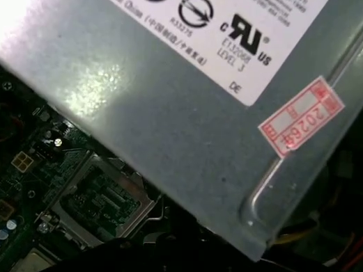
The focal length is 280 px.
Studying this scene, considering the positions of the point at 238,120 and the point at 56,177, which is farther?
the point at 56,177

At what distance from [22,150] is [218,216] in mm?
165

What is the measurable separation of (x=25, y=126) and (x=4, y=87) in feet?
0.094

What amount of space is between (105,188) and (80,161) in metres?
0.024

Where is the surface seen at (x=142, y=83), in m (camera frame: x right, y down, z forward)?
(-0.006, -0.008, 0.043)

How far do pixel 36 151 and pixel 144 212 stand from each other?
0.079 metres

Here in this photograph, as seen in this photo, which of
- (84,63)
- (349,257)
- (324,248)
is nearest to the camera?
(84,63)

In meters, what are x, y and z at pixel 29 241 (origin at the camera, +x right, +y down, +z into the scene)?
(-0.095, 0.066, 0.167)

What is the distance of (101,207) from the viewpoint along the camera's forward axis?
177 mm

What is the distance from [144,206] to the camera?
0.181 meters

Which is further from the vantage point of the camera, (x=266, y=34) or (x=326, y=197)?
(x=326, y=197)

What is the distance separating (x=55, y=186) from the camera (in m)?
0.173

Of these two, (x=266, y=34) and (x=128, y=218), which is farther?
(x=128, y=218)

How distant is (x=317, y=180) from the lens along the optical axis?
0.695 feet

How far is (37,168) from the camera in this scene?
172mm

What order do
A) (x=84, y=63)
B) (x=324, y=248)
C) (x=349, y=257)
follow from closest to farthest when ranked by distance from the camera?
(x=84, y=63) → (x=349, y=257) → (x=324, y=248)

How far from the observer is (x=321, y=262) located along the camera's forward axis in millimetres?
200

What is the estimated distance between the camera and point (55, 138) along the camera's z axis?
0.174 metres

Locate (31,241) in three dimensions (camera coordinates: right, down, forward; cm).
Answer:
(-9.3, 6.6, 16.7)

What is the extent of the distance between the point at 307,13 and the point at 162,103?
30mm

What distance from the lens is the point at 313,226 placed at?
0.146 m

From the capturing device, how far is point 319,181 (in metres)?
0.211

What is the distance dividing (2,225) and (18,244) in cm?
1.5
